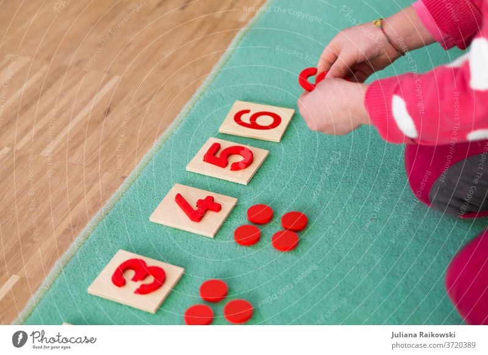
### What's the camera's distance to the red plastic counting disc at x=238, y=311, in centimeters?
Looking through the camera, the red plastic counting disc at x=238, y=311 is about 88.7 centimeters away.

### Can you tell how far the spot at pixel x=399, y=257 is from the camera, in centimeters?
The spot at pixel x=399, y=257 has a depth from the camera of 93.6 centimeters.

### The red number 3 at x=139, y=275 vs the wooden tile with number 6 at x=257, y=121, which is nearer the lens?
In this photo, of the red number 3 at x=139, y=275 and the wooden tile with number 6 at x=257, y=121, the one closer to the camera is the red number 3.

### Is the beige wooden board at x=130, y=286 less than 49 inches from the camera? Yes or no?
Yes

